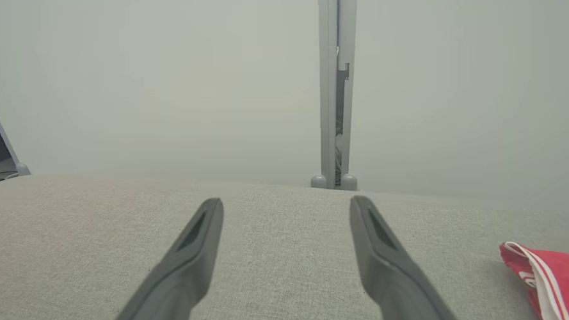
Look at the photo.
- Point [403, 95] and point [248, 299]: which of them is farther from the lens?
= point [403, 95]
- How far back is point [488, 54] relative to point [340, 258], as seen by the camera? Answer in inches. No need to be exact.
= 11
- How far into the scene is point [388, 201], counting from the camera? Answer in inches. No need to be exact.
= 17
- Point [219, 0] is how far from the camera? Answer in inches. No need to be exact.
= 26
